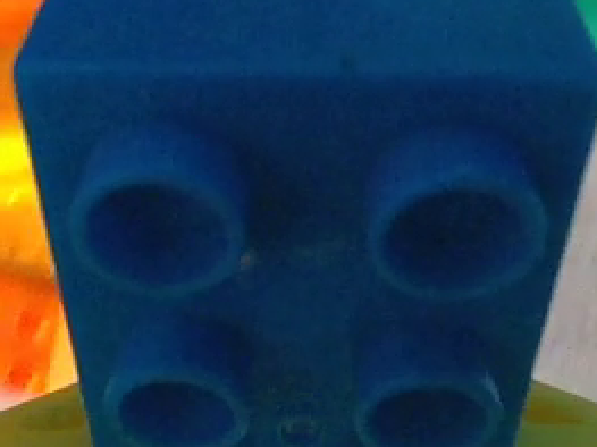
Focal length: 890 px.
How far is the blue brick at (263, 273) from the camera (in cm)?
5.7
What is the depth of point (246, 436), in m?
0.067
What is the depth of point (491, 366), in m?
0.061
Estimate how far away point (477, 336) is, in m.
0.060
